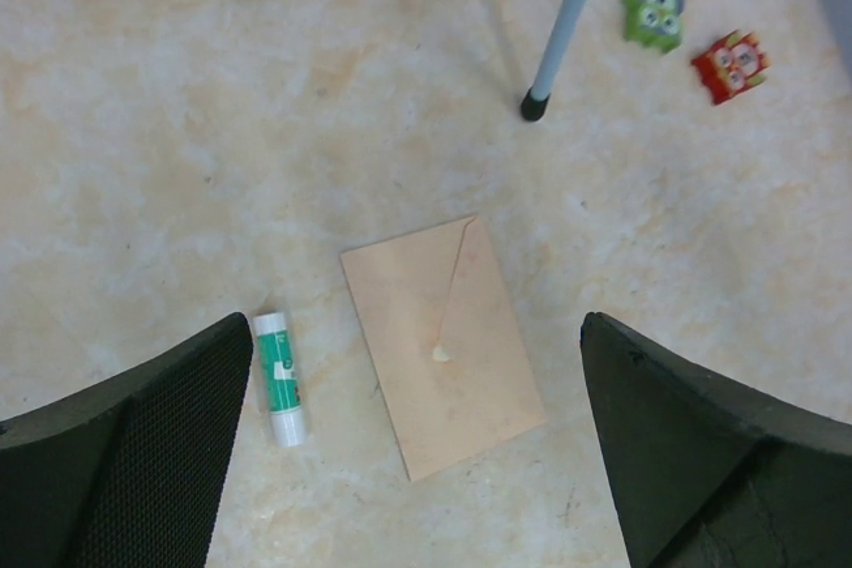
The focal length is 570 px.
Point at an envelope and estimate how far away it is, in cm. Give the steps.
Position in the image: (426, 284)
Edges: (410, 234), (479, 452)
Apparent size = sqrt((479 - 410)**2 + (452 - 234)**2) = 229 px
True size ~ 16.1 cm
Depth = focal length * true size / apparent size = 570 * 16.1 / 229 = 40.1 cm
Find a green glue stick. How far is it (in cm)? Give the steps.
Position in the image: (287, 418)
Edges: (267, 314), (292, 446)
Apparent size = sqrt((292 - 267)**2 + (446 - 314)**2) = 134 px
True size ~ 8.2 cm
Depth = focal length * true size / apparent size = 570 * 8.2 / 134 = 34.9 cm
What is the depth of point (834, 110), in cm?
57.6
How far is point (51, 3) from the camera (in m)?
0.352
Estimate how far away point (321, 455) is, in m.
0.364
